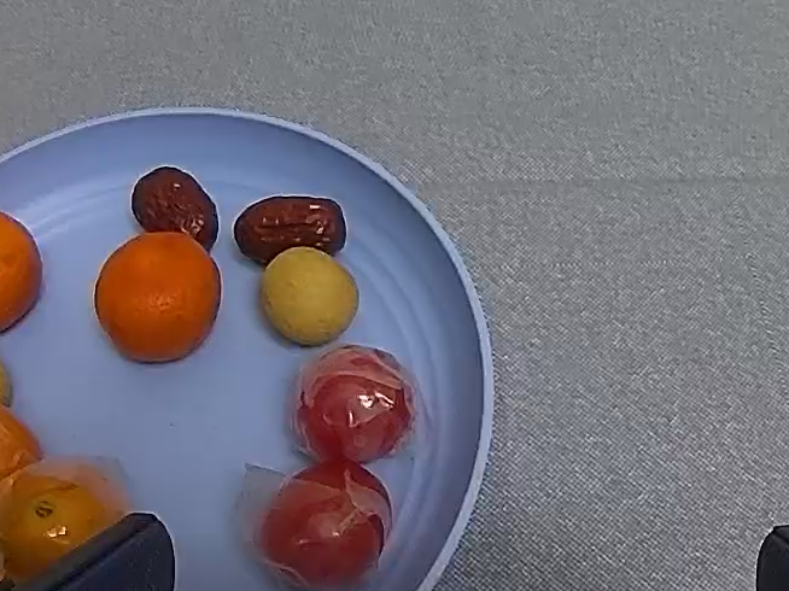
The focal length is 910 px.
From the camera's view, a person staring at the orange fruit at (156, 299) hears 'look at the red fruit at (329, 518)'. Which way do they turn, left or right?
right
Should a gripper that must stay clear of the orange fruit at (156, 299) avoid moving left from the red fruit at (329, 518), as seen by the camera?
yes
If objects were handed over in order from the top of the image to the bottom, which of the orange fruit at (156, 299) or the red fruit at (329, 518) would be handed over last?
the red fruit
